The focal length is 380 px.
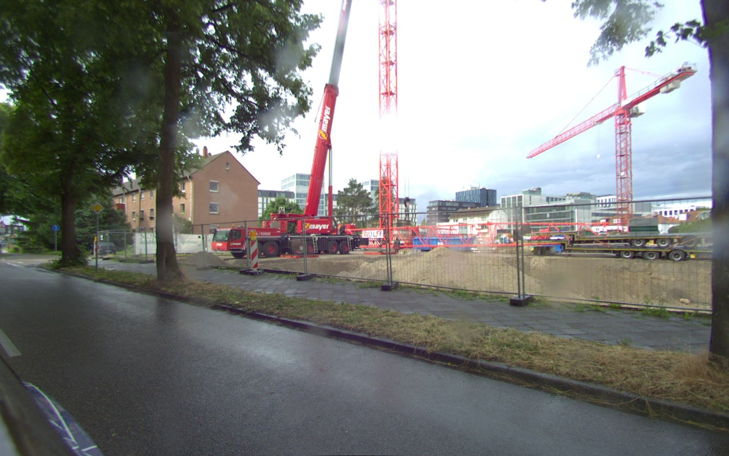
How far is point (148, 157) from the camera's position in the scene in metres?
20.8

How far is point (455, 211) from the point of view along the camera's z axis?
8.69 meters

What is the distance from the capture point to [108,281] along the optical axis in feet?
44.1

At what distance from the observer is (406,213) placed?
9.61 m

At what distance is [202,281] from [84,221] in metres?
41.4

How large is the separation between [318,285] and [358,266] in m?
18.9

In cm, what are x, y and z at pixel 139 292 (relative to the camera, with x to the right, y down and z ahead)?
(-631, 183, 1091)

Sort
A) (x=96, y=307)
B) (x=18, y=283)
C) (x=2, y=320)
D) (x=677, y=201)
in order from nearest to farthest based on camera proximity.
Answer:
(x=677, y=201), (x=2, y=320), (x=96, y=307), (x=18, y=283)

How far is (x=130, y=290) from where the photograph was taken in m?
11.3

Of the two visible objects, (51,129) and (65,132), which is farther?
(51,129)

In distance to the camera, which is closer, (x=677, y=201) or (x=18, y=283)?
(x=677, y=201)

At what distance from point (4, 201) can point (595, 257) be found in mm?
61460

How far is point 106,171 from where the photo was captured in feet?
67.4

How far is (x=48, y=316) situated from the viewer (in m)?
7.32

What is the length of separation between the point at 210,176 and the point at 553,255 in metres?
40.0

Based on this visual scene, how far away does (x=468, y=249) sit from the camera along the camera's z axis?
42.2 m

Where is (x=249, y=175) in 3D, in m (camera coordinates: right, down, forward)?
(-15.20, -6.93, 52.65)

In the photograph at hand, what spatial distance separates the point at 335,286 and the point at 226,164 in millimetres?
43886

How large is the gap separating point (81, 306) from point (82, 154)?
12.6 m

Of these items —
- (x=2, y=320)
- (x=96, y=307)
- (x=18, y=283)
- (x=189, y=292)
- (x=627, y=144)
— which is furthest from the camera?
(x=627, y=144)

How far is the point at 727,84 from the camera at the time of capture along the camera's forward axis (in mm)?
3516

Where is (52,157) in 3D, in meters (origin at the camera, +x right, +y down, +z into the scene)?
(-16.71, -3.64, 20.63)
